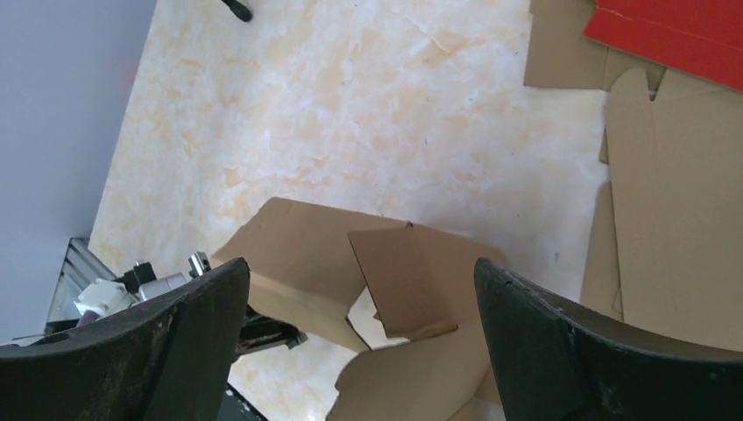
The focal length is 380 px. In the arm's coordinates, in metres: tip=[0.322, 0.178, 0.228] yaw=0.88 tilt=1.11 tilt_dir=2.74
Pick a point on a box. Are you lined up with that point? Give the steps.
Box: at (321, 252)
Where the gripper would land if lowered straight down: (486, 271)
Gap right in the image ≈ -0.036 m
Gap up in the image ≈ 0.008 m
Image right, in the arm's axes = (cos(yaw), sin(yaw)) = (cos(0.88), sin(0.88)) = (0.637, 0.771)
Image up, in the arm's axes = (-sin(yaw), cos(yaw)) = (-0.771, 0.637)
Move = gap right × image right + gap up × image up = -0.036 × (0.637, 0.771) + 0.008 × (-0.771, 0.637) = (-0.029, -0.023) m
Target = tip + move = (0.322, 0.178) + (-0.029, -0.023) = (0.293, 0.155) m
Distance to move = √((-0.029)² + (-0.023)²) = 0.037 m
Lined up (within 0.02 m)? 0.037 ≥ 0.02, so no
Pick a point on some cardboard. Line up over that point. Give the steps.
Cardboard: at (674, 133)
Where the gripper would land if lowered straight down: (486, 271)
Gap right in the image ≈ 0.139 m
Gap up in the image ≈ 0.095 m
Image right, in the arm's axes = (cos(yaw), sin(yaw)) = (cos(0.88), sin(0.88)) = (0.637, 0.771)
Image up, in the arm's axes = (-sin(yaw), cos(yaw)) = (-0.771, 0.637)
Move = gap right × image right + gap up × image up = 0.139 × (0.637, 0.771) + 0.095 × (-0.771, 0.637) = (0.015, 0.168) m
Target = tip + move = (0.322, 0.178) + (0.015, 0.168) = (0.337, 0.346) m
Distance to move = √(0.015² + 0.168²) = 0.169 m
Lined up before moving (within 0.02 m)? 0.169 ≥ 0.02, so no
